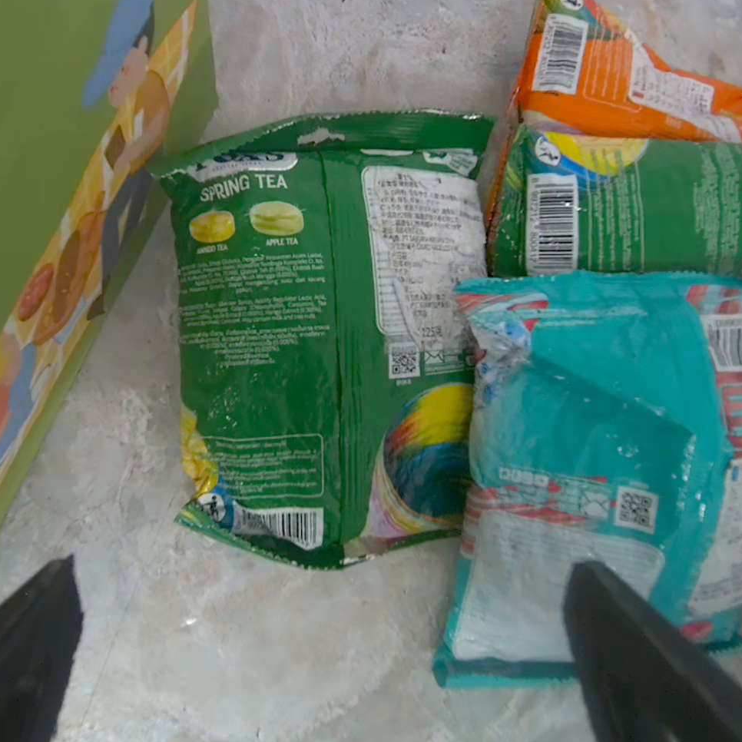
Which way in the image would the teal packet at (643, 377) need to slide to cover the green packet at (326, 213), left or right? left
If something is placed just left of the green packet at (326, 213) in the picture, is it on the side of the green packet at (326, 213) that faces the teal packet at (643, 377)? no
